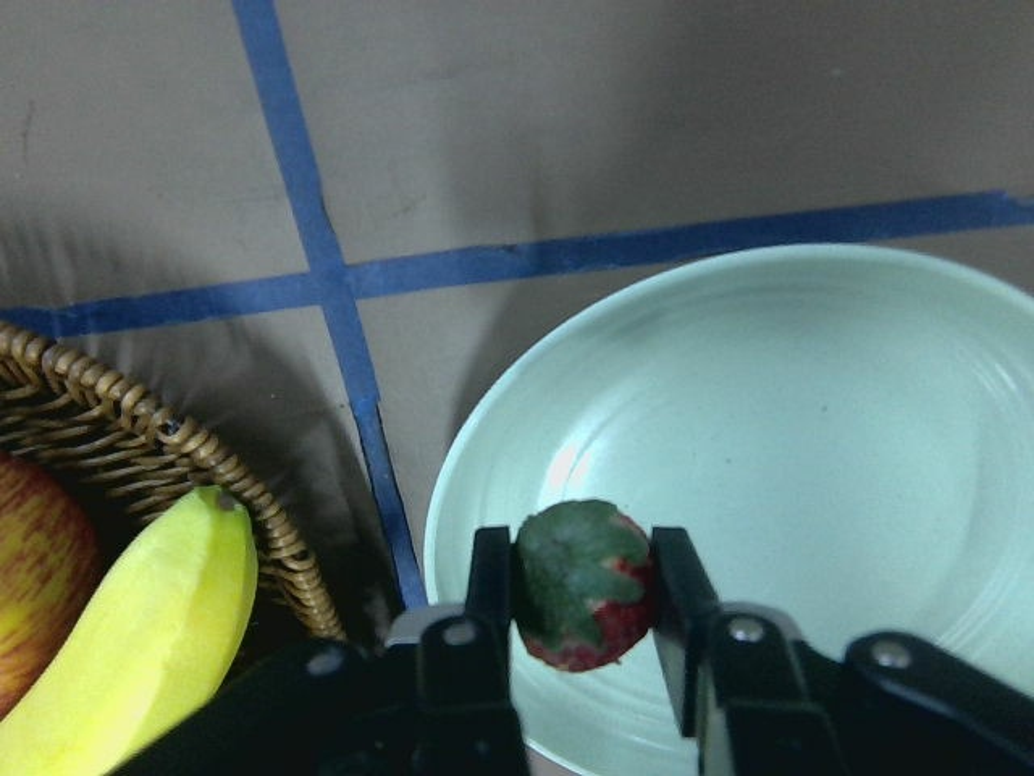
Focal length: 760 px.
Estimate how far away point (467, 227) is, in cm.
19.6
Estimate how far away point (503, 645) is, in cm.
12.0
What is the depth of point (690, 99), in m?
0.18
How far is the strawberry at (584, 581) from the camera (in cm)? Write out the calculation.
Real size ≈ 3.2 cm
Opposite edges: (584, 501), (584, 670)
Size in the image = 670 - 501 = 169 px
Depth = focal length * real size / size in the image = 760 * 3.2 / 169 = 14.4 cm
